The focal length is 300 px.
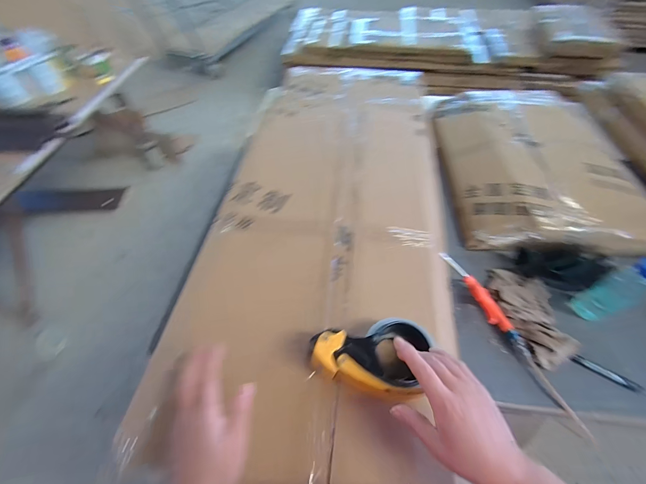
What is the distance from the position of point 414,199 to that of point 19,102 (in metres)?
2.223

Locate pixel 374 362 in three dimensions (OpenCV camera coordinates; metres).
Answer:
(0.065, 0.152, 0.385)

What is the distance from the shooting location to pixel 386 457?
1.219 ft

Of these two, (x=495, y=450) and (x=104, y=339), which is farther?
(x=104, y=339)

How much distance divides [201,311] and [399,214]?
40.9cm

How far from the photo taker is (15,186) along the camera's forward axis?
1.274 metres

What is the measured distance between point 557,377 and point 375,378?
0.533m

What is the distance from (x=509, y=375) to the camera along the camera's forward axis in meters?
0.657

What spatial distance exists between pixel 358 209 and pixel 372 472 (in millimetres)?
429

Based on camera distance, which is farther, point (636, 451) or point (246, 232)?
point (636, 451)

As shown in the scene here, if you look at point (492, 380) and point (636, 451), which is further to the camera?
point (636, 451)

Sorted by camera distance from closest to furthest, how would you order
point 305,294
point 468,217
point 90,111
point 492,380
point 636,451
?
point 305,294
point 492,380
point 468,217
point 636,451
point 90,111

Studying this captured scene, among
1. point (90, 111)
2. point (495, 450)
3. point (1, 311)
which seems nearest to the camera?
point (495, 450)

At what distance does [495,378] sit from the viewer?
0.669 meters

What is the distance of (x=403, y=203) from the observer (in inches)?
25.26

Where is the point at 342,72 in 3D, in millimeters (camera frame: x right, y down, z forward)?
(87, -752, 1349)

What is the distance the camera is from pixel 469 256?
844mm

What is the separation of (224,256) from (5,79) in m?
2.051

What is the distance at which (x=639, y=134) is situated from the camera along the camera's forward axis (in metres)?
1.015

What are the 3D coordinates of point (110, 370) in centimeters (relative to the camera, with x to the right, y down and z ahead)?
(-102.5, 62.0, 147.0)

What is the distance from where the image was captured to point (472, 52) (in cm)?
233.3

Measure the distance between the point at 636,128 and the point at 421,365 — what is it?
1.279m

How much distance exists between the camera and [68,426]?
1.280m
